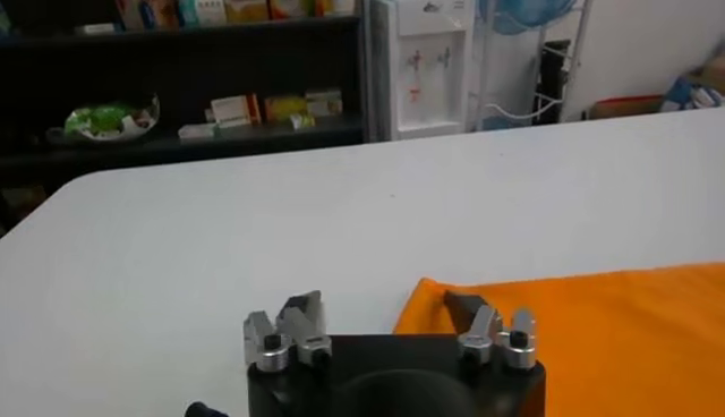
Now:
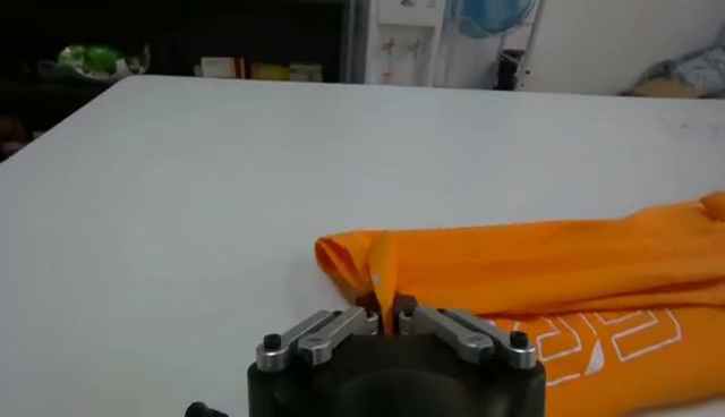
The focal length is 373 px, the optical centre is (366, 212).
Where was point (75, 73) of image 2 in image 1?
[83, 137]
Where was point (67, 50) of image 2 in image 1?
[73, 114]
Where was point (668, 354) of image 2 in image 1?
out of view
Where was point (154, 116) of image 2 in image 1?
[79, 260]
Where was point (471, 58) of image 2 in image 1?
[508, 57]
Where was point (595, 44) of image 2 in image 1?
[654, 19]
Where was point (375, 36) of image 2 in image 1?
[397, 52]
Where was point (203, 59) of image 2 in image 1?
[213, 102]
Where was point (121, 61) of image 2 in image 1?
[128, 118]
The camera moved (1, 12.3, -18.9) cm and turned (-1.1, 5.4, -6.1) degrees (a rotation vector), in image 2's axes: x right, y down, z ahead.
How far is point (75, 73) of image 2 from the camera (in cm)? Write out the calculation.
In image 1: (83, 137)
Lens distortion: small
Without the rotation = (83, 137) rotated by (1.1, -5.4, 6.1) degrees = (33, 89)
Disparity in x = 33 − 75 = -42 px
Pixels from centre = 33 − 366 = -333 px
Depth = (focal length × move right − pixels from centre × move ahead) ÷ disparity = (373 × 1 − (-333) × (-18.9)) ÷ (-42) = (373 − 6293.7) ÷ (-42) = -5920.7 ÷ (-42) = 141.0 cm
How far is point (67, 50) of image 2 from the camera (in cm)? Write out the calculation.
In image 1: (73, 114)
Lens distortion: small
Without the rotation = (73, 114) rotated by (1.1, -5.4, 6.1) degrees = (23, 62)
Disparity in x = 23 − 67 = -44 px
Pixels from centre = 23 − 366 = -343 px
Depth = (focal length × move right − pixels from centre × move ahead) ÷ disparity = (373 × 1 − (-343) × (-18.9)) ÷ (-44) = (373 − 6482.7) ÷ (-44) = -6109.7 ÷ (-44) = 138.9 cm
